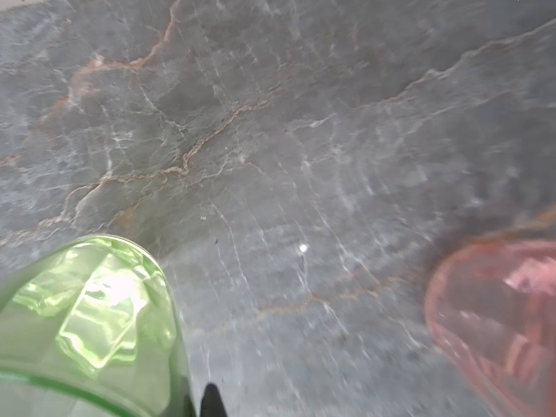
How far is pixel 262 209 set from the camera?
0.625ft

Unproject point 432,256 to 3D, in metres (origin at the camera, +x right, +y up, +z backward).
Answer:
(0.078, -0.024, -0.199)

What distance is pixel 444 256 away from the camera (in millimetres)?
199

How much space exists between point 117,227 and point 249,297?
0.291 ft

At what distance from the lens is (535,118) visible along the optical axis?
0.203 m

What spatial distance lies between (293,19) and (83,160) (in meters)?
0.146

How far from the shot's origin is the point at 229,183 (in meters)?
0.189

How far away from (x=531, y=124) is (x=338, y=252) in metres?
0.111

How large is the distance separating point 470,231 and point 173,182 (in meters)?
0.160

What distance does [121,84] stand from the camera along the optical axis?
18.2cm

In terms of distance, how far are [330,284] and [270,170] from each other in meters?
0.068

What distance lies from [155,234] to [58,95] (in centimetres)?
10.3

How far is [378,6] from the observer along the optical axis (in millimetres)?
195

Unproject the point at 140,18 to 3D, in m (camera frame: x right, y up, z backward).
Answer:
(-0.082, 0.108, -0.183)

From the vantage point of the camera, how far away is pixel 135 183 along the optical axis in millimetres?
183

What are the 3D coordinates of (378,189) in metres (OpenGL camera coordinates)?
(0.051, 0.009, -0.196)

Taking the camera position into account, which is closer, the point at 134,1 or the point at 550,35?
the point at 134,1

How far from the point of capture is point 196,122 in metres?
0.187

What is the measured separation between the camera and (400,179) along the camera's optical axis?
0.197m
